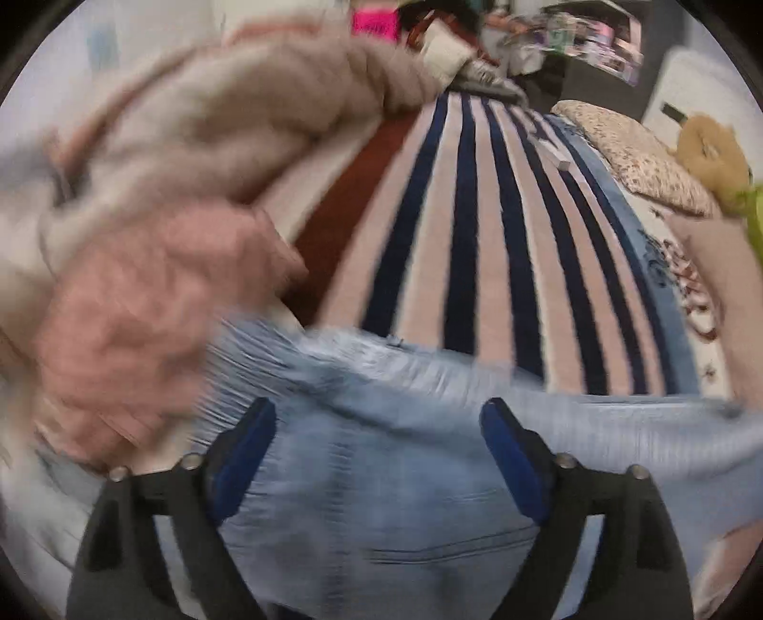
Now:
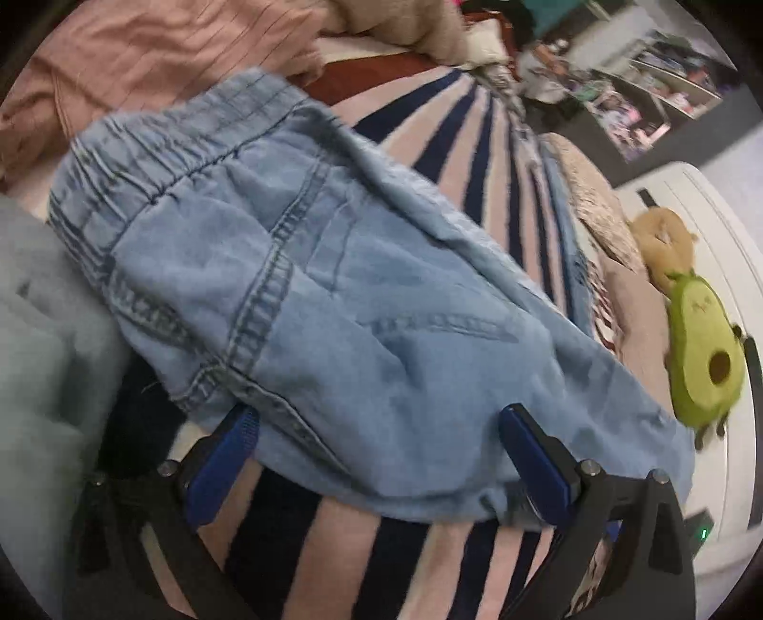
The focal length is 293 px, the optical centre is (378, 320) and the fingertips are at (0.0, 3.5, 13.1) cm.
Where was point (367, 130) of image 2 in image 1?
[386, 275]
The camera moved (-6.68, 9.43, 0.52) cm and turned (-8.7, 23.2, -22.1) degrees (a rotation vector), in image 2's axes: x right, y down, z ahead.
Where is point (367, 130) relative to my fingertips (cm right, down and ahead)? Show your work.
Same point in image 1: (386, 275)
Lens distortion: too large to triangulate
Estimated depth ≈ 24.0 cm
Right of the camera ≈ -1.0 cm
Down from the camera ≈ -18.4 cm
From the fingertips = (right, down, depth) - fingertips = (-1.0, -18.4, 24.0) - (0.0, 3.5, 13.1) = (-1.0, -21.9, 10.9) cm
Would closing now pinch that exact spot? no
